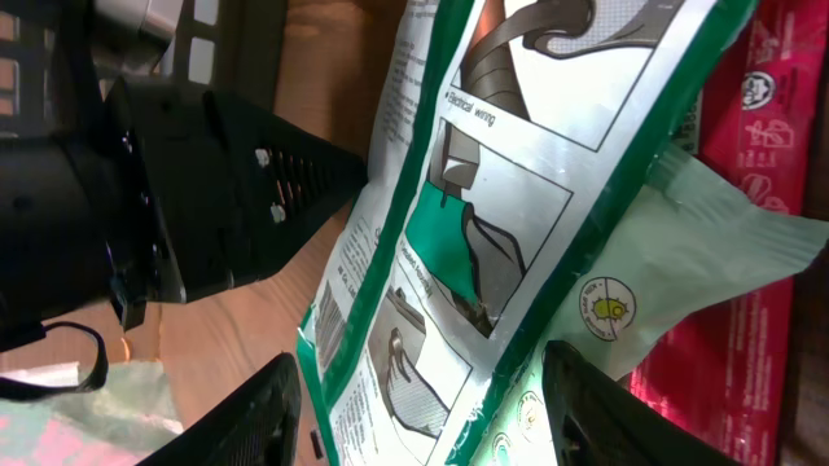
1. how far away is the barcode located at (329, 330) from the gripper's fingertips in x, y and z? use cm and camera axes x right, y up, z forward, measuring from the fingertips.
(-3.6, -1.0, 9.4)
